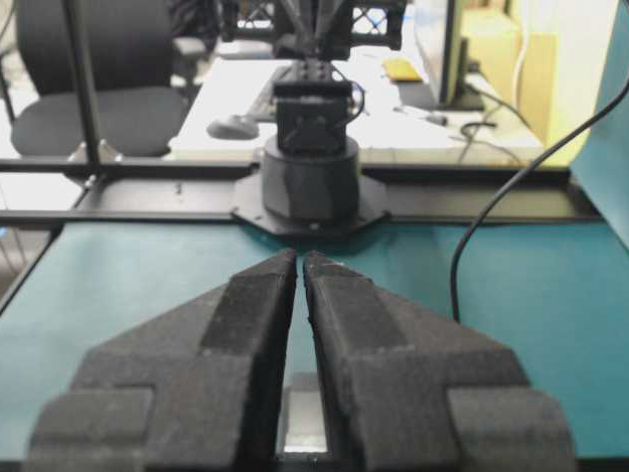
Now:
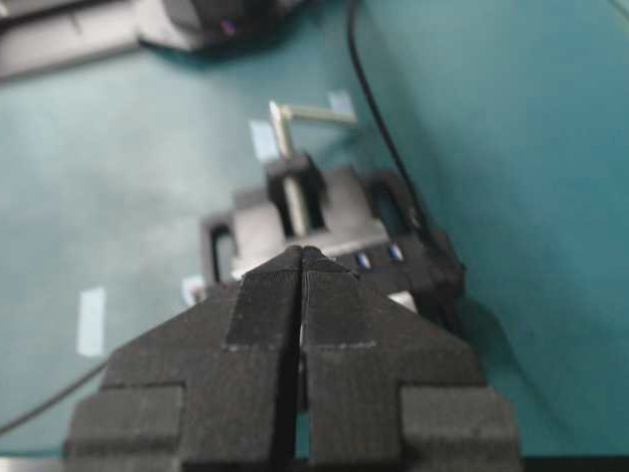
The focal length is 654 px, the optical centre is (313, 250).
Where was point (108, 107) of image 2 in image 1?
[190, 263]
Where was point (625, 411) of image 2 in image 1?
out of view
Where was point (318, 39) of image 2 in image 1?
[388, 254]
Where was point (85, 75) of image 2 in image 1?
[176, 233]
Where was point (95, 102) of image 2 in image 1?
[179, 256]
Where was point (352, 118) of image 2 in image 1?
hidden
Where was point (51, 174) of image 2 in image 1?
[125, 307]
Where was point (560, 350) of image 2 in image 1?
out of view
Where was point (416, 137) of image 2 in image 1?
hidden
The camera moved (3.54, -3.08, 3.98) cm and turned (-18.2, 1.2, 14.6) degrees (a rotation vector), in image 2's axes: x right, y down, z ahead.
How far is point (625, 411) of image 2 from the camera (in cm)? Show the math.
In image 1: out of view, so can't triangulate
Estimated depth ≈ 37.2 cm
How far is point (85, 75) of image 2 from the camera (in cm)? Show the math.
In image 1: (176, 233)
Lens distortion: small
With the camera's turn undone = (176, 233) rotated by (18.2, -1.2, -14.6) degrees = (127, 58)
Shift in x = 127 − 85 = 42 px
Pixels from centre = 127 − 313 = -186 px
Depth = (focal length × move right − pixels from centre × move ahead) / shift = (654 × 3.54 − (-186) × 3.98) / 42 = (2315.16 − (-740.28)) / 42 = 3055.44 / 42 = 72.7 cm
